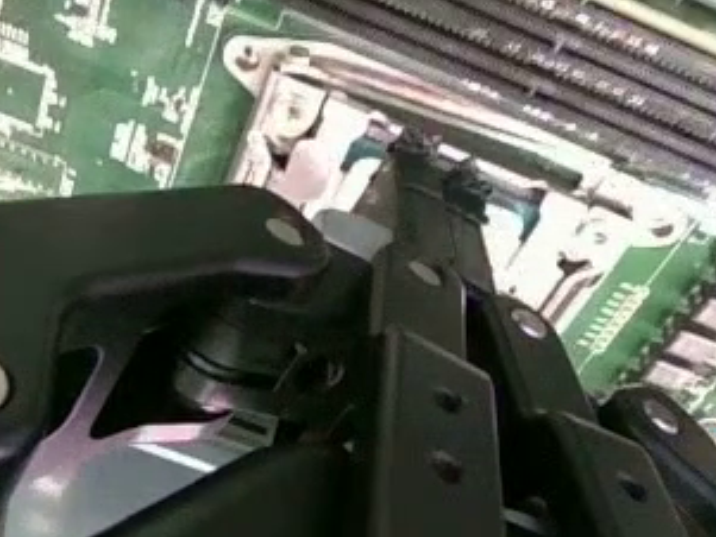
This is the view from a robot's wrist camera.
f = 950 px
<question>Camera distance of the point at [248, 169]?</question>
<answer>About 7.9 inches</answer>
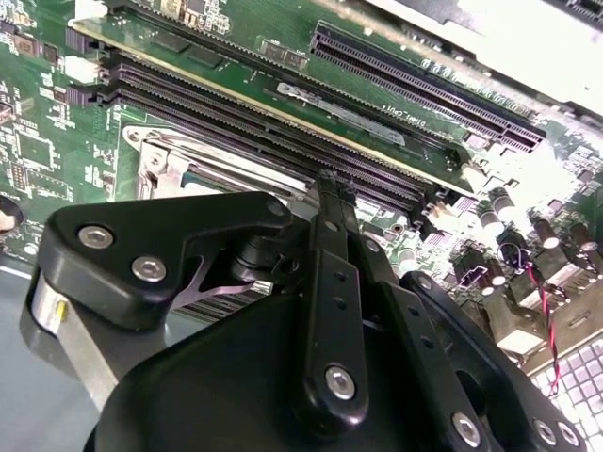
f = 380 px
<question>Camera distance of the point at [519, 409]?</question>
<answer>About 3.1 inches</answer>
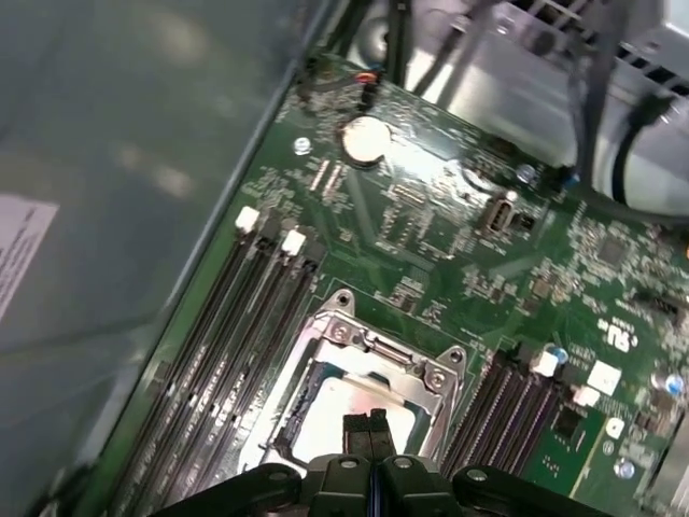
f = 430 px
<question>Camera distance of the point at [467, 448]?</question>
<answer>About 7.3 inches</answer>
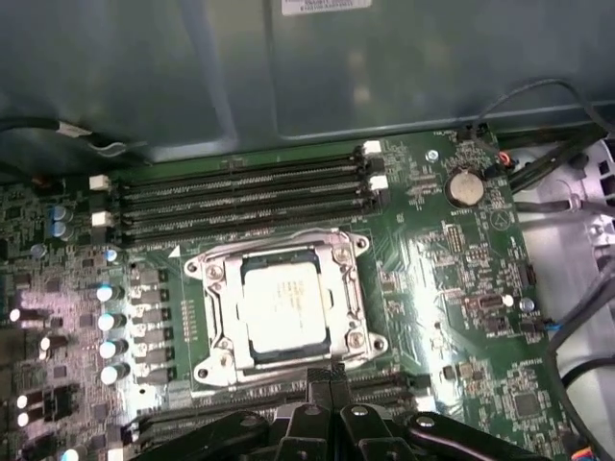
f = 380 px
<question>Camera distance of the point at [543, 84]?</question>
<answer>About 7.7 inches</answer>
